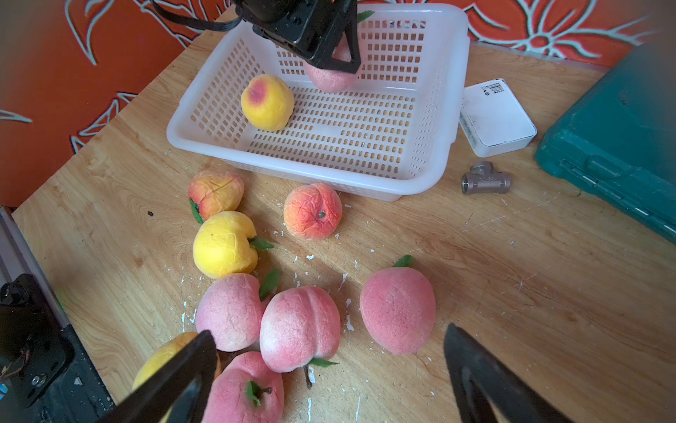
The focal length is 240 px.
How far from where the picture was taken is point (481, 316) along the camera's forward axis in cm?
25.3

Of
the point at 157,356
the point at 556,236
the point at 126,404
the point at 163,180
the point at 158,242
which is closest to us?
the point at 126,404

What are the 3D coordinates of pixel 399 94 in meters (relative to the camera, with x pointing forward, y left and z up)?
(0.391, -0.114, 0.172)

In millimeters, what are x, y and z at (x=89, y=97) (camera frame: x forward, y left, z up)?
(531, 542, 229)

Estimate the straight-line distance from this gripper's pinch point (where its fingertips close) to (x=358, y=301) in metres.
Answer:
0.199

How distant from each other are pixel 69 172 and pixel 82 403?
1.385 feet

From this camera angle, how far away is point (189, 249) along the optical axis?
359mm

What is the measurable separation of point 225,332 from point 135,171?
392 millimetres

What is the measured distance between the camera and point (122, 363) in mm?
308

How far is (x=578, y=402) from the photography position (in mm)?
213

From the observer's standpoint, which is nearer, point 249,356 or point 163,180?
point 249,356

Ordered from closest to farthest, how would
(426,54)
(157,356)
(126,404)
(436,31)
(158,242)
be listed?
1. (126,404)
2. (157,356)
3. (436,31)
4. (426,54)
5. (158,242)

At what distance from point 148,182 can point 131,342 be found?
0.826ft

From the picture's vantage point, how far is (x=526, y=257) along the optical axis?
0.267 m

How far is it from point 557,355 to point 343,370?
8.29 inches

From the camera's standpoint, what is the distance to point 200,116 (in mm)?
340

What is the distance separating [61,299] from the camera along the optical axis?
14.43 inches

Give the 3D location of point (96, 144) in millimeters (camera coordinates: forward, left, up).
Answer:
(511, 507, 124)

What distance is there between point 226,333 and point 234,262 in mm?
72

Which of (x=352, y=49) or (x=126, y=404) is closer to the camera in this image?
(x=126, y=404)

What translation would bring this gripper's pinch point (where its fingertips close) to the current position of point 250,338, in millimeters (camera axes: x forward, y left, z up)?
(145, 83, -74)

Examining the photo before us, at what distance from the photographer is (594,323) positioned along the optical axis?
0.764ft

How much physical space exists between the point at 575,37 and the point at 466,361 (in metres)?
0.515

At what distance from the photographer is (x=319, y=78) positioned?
29.8cm

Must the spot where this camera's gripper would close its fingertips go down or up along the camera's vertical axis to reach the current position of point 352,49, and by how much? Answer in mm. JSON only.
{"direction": "up", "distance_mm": 215}

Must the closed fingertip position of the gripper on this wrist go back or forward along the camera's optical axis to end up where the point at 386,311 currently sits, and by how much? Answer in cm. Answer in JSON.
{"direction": "forward", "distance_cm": 11.8}

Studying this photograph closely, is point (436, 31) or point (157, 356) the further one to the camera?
point (436, 31)
